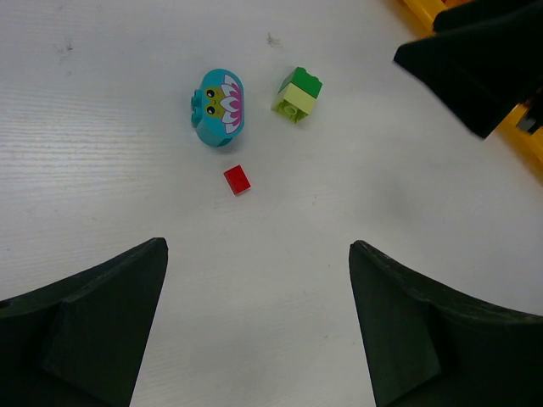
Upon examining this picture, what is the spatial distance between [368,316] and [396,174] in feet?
1.03

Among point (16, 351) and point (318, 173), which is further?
point (318, 173)

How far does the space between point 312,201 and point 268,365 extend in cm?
16.9

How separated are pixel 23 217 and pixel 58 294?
0.21 meters

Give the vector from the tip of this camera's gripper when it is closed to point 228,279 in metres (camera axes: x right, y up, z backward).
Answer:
(-0.031, -0.049, -0.159)

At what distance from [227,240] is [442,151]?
0.31m

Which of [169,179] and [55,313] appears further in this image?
[169,179]

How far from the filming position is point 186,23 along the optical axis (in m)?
0.31

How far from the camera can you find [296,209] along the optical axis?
1.123 ft

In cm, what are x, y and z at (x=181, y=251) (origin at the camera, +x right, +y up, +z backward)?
(-7.7, -3.8, -29.5)

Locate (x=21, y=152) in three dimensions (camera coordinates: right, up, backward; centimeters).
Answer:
(-19.2, 4.4, -25.4)

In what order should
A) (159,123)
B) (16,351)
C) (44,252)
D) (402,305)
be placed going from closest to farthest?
(16,351) < (402,305) < (44,252) < (159,123)

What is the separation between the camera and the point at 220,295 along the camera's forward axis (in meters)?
0.30

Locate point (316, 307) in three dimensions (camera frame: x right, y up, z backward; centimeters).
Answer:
(4.9, -10.2, -34.1)

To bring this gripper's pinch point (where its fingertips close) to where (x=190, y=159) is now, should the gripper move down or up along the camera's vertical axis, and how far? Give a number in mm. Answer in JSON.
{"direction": "up", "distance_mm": 62}

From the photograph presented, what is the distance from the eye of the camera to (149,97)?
11.64 inches

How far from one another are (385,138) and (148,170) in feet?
0.90

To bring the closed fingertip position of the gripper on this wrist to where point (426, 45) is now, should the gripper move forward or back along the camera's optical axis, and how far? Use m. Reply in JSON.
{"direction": "forward", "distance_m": 0.039}

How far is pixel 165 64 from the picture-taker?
303mm

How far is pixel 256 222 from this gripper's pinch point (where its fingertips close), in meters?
0.17

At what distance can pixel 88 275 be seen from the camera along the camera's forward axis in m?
0.10

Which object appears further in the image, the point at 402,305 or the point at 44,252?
the point at 44,252

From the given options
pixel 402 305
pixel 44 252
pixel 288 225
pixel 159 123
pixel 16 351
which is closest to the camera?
pixel 16 351

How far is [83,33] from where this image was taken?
0.28 m

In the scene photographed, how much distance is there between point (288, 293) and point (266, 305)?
2.6 cm

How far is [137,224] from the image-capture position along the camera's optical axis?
28.2 centimetres

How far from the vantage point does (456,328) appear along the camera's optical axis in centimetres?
6.4
